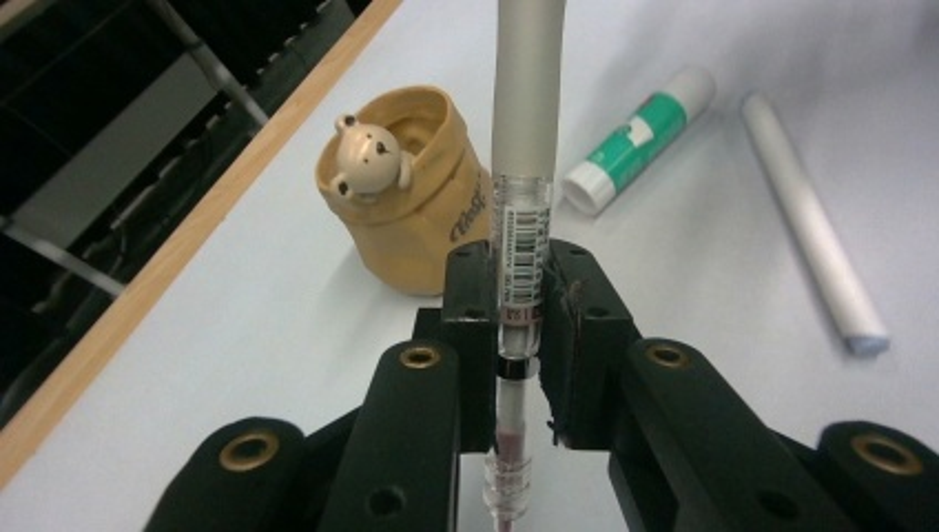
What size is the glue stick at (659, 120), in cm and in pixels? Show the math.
True size ≈ 9.9 cm
Endpoints: (572, 203), (709, 74)
Size in the image = √((709 - 572)² + (203 - 74)²) = 188 px
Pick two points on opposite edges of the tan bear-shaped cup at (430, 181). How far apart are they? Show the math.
True size ≈ 7.2 cm
Endpoints: (348, 228), (475, 156)
Size in the image = √((475 - 348)² + (228 - 156)²) = 146 px
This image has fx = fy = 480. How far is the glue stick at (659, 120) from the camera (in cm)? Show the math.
Depth = focal length · true size / size in the image = 480 · 9.9 / 188 = 25.3 cm
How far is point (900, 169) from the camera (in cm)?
20.7
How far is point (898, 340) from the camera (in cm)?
17.1
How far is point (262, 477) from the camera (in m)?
0.054
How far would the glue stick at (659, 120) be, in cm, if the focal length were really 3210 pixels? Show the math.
Depth = focal length · true size / size in the image = 3210 · 9.9 / 188 = 169.0 cm
